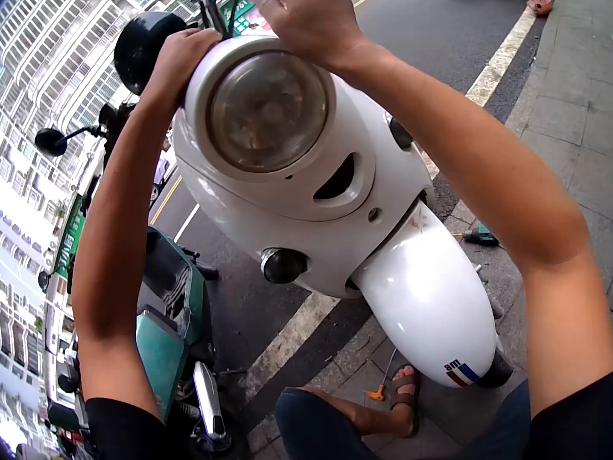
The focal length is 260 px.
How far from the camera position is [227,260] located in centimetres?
183.1

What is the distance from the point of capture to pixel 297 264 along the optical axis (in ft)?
1.307

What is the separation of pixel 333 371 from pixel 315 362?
9.8 centimetres

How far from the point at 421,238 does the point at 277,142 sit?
0.877 feet

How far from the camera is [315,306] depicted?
112.1 cm

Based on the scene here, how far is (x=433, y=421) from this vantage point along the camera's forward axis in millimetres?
583

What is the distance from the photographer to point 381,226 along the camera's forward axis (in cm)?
37.2

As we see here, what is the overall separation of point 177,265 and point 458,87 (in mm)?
1948

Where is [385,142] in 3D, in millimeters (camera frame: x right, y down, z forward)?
(105, -120, 332)

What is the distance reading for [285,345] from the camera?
1.119 metres

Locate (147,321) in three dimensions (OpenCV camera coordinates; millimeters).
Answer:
(-666, 375, 894)

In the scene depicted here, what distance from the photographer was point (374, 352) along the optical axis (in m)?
0.853

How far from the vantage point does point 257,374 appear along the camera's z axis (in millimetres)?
1144

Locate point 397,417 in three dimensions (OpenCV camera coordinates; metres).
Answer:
(0.223, 0.506, 0.540)

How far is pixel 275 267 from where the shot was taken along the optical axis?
1.299 ft

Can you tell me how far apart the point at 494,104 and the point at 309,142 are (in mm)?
1241

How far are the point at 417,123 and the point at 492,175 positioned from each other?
0.231 ft
